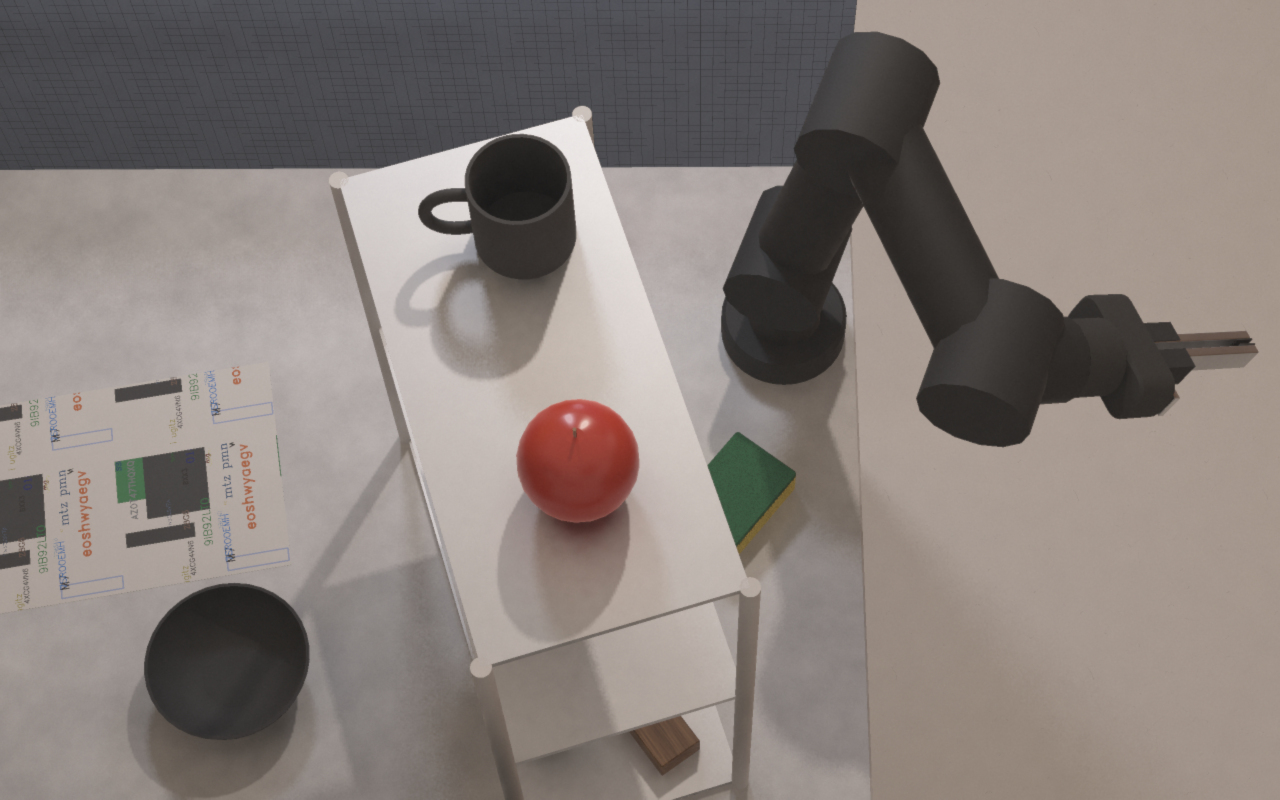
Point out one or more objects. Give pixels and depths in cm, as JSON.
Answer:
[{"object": "mug", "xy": [514, 194], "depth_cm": 167.5}]

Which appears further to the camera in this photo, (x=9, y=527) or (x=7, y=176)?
(x=7, y=176)

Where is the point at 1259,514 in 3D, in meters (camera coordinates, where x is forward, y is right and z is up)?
(3.037, 0.835, -0.154)

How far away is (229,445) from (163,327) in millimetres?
145

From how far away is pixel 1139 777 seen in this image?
2.88m

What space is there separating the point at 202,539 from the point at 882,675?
3.856 ft

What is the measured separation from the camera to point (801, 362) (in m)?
2.07

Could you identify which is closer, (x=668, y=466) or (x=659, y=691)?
(x=668, y=466)

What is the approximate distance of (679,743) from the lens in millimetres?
1915

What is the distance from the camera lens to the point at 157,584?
202.5 cm

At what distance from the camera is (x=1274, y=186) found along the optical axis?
3.27 metres

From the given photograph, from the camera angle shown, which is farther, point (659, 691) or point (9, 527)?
point (9, 527)

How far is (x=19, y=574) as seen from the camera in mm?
2033

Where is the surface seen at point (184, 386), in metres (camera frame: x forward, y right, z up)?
(2.115, -0.428, 0.013)

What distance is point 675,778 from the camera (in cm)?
192.7

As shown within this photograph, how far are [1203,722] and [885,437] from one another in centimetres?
56.8

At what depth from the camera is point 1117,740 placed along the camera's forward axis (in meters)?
2.90

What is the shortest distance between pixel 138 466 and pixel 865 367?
4.362 feet
